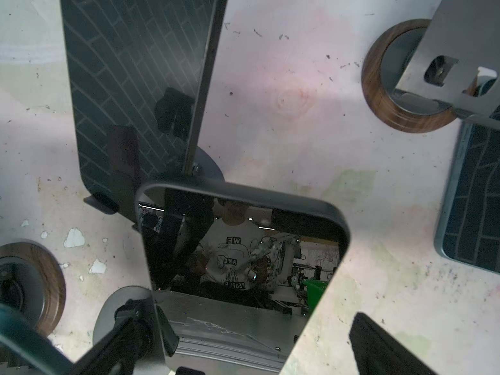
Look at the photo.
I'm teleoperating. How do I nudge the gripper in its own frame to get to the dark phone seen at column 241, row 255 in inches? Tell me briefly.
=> 0.1 inches to the right, 1.4 inches up and 0.1 inches forward, relative to the hand.
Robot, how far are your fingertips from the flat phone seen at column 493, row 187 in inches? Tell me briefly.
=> Distance is 9.3 inches.
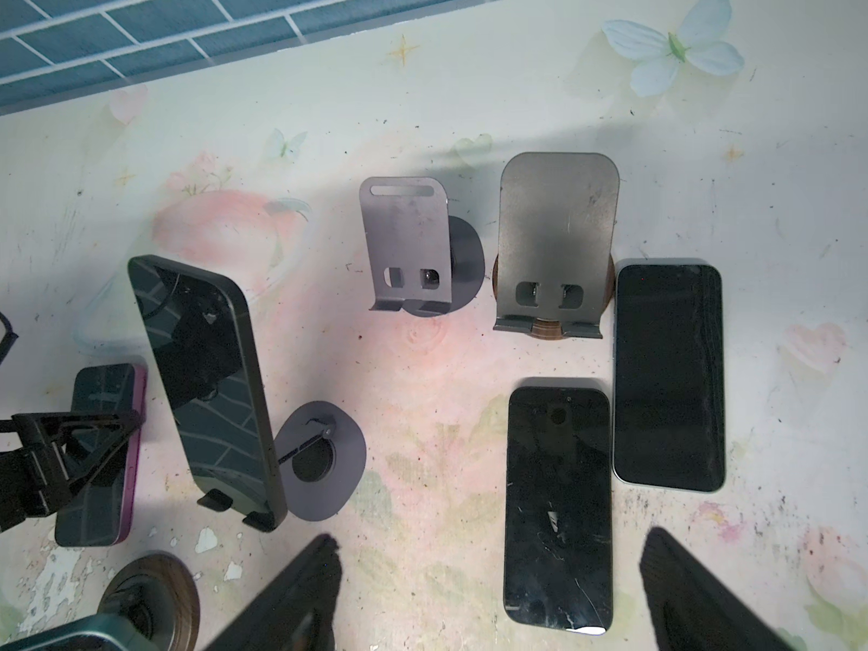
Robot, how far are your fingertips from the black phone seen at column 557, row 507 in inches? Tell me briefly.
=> Distance is 7.0 inches.
